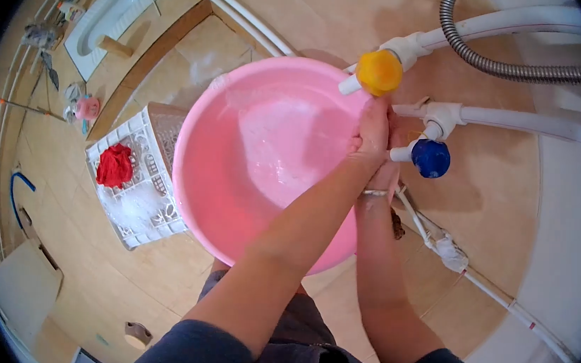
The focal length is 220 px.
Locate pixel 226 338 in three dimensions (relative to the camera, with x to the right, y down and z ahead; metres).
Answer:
(-0.051, 0.123, 0.132)

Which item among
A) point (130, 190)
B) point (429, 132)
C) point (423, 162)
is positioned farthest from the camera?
point (130, 190)

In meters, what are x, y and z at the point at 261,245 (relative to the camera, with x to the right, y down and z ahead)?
(-0.031, 0.067, 0.220)

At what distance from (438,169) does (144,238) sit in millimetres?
648

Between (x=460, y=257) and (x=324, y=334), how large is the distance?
557 millimetres

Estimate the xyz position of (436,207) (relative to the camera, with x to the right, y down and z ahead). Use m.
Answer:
(0.476, 0.086, 0.589)

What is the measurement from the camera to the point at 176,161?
12.29 inches

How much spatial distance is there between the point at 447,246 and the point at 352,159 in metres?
0.622

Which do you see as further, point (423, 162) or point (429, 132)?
point (429, 132)

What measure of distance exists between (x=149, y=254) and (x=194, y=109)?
43.66 inches

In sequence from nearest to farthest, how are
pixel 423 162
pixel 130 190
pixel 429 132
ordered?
pixel 423 162, pixel 429 132, pixel 130 190

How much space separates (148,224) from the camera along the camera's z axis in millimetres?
458

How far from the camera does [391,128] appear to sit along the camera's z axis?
0.287 meters

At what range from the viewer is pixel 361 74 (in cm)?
16.0

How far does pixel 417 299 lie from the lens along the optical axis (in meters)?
0.975

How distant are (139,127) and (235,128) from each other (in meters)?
0.245

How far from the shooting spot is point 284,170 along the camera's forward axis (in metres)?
0.503

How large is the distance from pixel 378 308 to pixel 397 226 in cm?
60.9

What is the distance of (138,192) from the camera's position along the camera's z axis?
435 mm

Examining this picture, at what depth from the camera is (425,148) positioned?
0.191m

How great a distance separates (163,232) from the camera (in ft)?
1.606

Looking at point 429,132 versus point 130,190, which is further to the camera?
point 130,190
